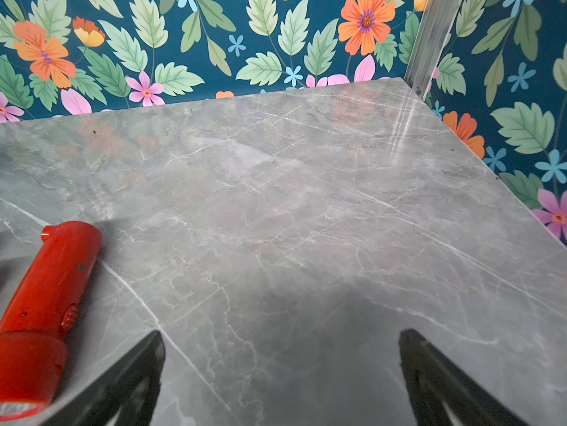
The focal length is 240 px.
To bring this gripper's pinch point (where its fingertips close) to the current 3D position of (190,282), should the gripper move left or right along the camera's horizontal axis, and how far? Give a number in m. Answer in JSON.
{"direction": "left", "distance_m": 0.075}

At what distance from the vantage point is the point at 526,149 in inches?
10.97

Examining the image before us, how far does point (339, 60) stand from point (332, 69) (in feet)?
0.050

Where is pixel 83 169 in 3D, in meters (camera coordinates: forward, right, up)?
(0.295, -0.257, 0.053)

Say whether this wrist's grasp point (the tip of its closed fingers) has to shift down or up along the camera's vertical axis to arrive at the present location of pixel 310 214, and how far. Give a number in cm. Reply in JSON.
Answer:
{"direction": "up", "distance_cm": 4.8}

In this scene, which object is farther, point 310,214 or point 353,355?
point 310,214

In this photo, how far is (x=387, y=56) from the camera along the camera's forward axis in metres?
0.396

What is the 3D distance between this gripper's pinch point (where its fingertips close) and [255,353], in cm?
8.1

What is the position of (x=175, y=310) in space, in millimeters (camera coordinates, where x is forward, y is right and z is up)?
(183, -83, -70)

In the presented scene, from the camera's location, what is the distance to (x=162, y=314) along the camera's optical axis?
18.1cm

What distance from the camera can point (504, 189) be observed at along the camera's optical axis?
9.78 inches

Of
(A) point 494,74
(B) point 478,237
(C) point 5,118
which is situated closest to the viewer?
(B) point 478,237

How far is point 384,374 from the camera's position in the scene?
0.155 meters

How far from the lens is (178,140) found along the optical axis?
32.7 centimetres

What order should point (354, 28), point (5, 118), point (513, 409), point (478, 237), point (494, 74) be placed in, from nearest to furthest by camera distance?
1. point (513, 409)
2. point (478, 237)
3. point (494, 74)
4. point (354, 28)
5. point (5, 118)

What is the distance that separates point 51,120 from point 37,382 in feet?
1.350

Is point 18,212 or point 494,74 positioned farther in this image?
point 494,74

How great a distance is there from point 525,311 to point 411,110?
269 mm

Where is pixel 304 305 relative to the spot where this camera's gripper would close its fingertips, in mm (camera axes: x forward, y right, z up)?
(86, 19, -16)

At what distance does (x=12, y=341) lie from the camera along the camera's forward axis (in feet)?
0.451

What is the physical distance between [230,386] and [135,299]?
0.100 m

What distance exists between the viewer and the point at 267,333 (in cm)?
17.1

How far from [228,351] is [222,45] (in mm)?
386

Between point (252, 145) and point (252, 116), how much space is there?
72 mm

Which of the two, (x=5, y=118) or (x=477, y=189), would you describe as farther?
(x=5, y=118)

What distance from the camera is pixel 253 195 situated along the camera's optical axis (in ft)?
0.836

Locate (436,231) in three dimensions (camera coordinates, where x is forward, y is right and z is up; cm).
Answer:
(21.9, 13.7, -1.5)
